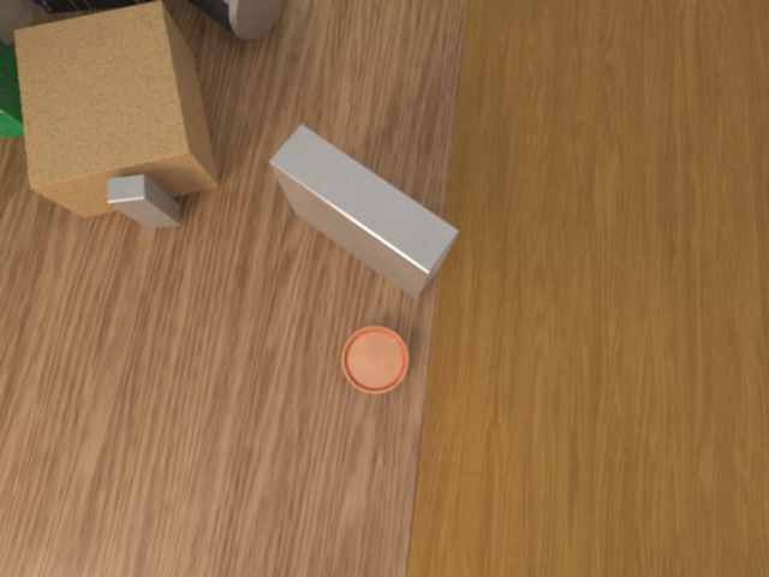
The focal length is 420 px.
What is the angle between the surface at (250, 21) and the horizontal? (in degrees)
90°
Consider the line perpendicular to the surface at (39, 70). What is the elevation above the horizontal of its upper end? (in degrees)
90°
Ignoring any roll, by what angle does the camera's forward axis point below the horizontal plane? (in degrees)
78°
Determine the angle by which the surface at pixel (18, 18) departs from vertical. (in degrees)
6°
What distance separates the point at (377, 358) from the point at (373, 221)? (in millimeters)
134 mm
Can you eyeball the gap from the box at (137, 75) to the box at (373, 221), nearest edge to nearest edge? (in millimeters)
80 mm
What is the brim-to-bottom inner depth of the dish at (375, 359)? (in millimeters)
8 mm
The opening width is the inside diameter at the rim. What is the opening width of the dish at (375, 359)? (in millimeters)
54 mm
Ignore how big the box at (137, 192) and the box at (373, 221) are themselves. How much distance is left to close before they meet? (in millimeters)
109 mm
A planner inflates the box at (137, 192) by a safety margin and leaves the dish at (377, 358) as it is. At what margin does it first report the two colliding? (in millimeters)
194 mm
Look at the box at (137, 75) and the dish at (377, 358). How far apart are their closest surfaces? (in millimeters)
194 mm
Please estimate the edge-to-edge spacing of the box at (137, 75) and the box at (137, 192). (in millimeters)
5 mm
